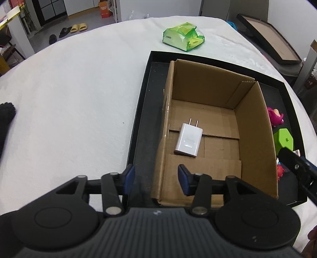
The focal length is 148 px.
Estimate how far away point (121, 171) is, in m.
0.221
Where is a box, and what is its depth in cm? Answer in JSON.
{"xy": [214, 127], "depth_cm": 24.6}
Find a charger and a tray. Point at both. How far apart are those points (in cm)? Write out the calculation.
Charger: at (189, 140), depth: about 21.4 cm
Tray: at (138, 123), depth: about 24.6 cm
Gap in the image plane: about 8.2 cm
Depth gap = 24.6 - 21.4 = 3.2 cm
Straight-line distance = sqrt(gap in the image plane^2 + depth gap^2) = sqrt(8.2^2 + 3.2^2) = 8.8 cm
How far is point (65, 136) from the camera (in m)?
0.245
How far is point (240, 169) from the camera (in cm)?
21.1
